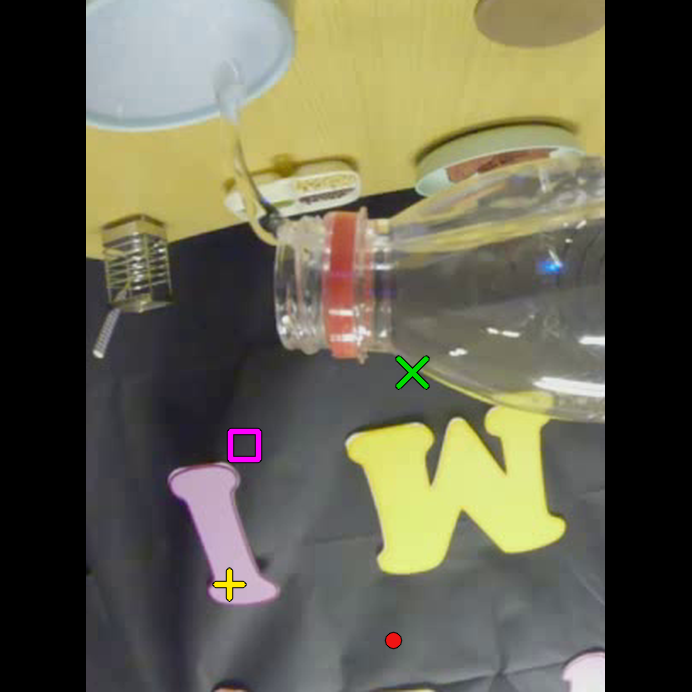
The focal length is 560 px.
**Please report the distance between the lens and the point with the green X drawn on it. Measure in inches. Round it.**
32 in or so.

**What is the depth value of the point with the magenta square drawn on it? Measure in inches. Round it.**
Depth: 36 in.

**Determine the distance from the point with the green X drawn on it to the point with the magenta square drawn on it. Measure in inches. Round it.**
Roughly 14 in.

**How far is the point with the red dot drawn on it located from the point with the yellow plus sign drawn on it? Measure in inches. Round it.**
Approximately 15 in.

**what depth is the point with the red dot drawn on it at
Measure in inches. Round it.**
Close to 38 in.

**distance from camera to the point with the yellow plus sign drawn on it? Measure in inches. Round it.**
Roughly 39 in.

